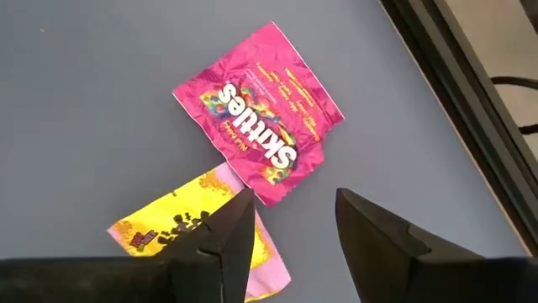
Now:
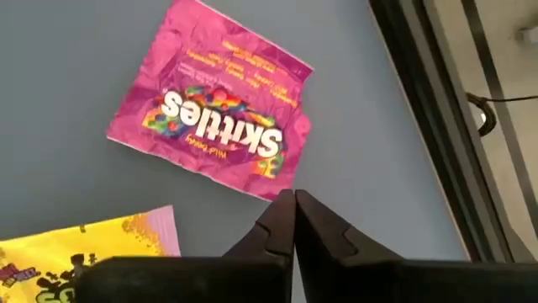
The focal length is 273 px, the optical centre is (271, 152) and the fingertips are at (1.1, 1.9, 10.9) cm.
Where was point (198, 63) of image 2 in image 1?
[261, 74]
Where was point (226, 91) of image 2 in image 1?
[270, 102]
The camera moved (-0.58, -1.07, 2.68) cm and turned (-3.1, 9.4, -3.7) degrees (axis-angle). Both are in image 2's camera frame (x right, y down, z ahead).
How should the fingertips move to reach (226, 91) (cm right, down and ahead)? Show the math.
Same point in image 1: (270, 102)
Lens distortion: small
Corrected for the turn = (270, 102) rotated by (3.1, -9.4, 3.7) degrees = (228, 84)
Shift in y = 84 - 91 = -7 px, too small to triangulate
Depth ≈ 12.6 cm
Right of the camera = (x - centre x) * depth / focal length = (226 - 271) * 12.6 / 273 = -2.1 cm
Down from the camera = (y - centre y) * depth / focal length = (91 - 152) * 12.6 / 273 = -2.8 cm
From the fingertips = (right, down, depth) - fingertips = (-2.1, -2.8, 12.6) - (1.1, 1.9, 10.9) = (-3.2, -4.7, 1.7) cm
Between the fingers? no
